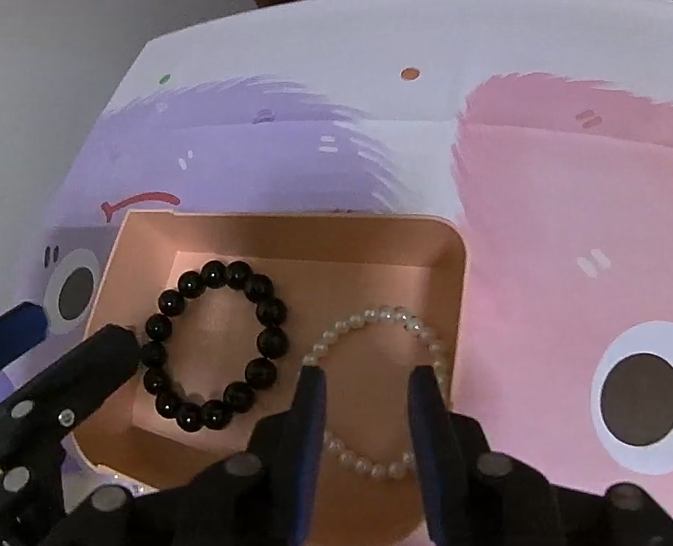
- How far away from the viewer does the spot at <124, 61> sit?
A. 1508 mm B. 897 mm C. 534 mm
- B
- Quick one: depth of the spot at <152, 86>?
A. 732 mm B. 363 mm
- B
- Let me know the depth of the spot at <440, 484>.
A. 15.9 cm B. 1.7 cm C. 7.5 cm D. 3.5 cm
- C
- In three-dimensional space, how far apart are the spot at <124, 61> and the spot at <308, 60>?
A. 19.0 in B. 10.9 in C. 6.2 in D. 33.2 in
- D
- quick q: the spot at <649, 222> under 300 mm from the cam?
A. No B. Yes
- B
